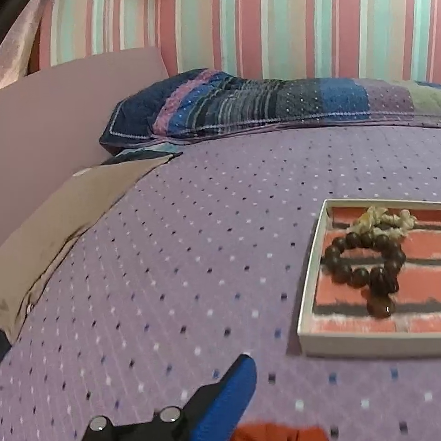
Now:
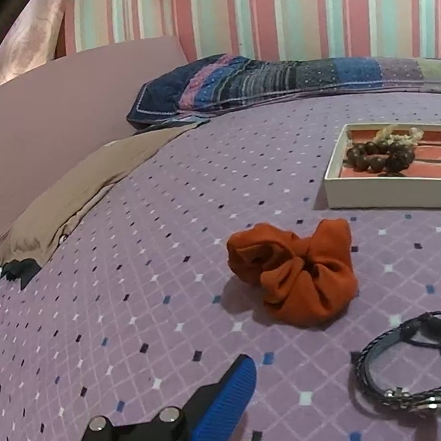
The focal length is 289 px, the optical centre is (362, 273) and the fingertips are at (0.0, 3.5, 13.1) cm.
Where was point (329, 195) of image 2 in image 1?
[305, 344]
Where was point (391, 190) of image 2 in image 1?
[377, 343]
